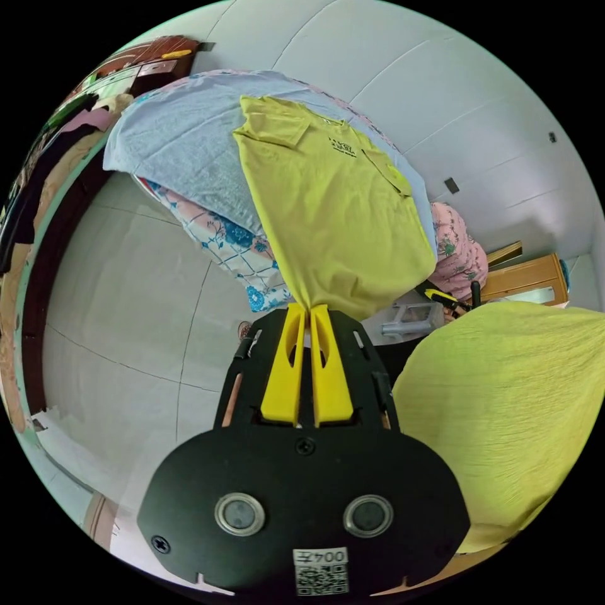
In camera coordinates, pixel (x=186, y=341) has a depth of 113 cm.
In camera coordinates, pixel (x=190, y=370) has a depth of 113 cm.
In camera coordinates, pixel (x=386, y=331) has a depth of 201 cm.
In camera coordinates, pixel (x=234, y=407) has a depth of 6 cm.
